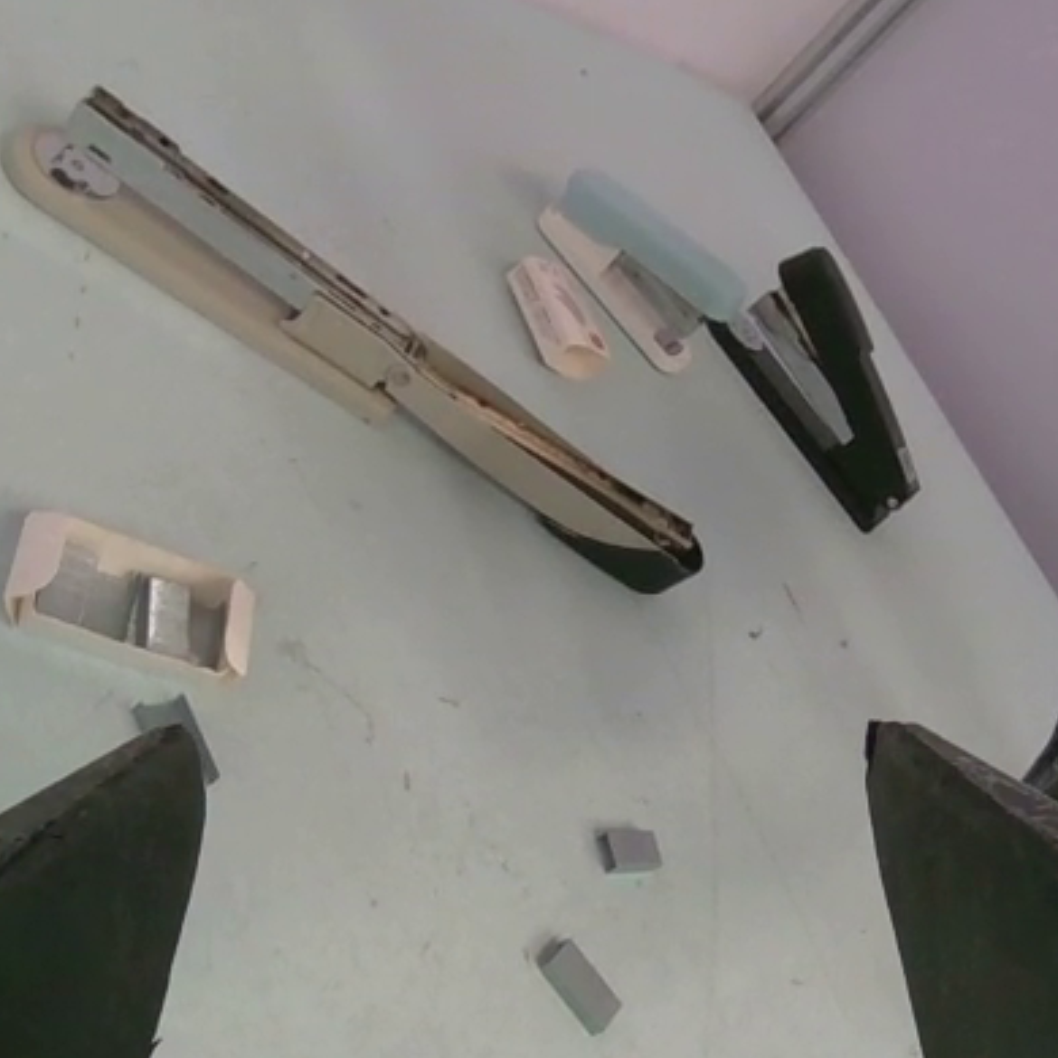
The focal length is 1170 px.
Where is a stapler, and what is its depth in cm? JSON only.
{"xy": [798, 345], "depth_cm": 64.7}
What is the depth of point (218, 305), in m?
0.403
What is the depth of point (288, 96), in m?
0.509
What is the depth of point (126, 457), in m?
0.351
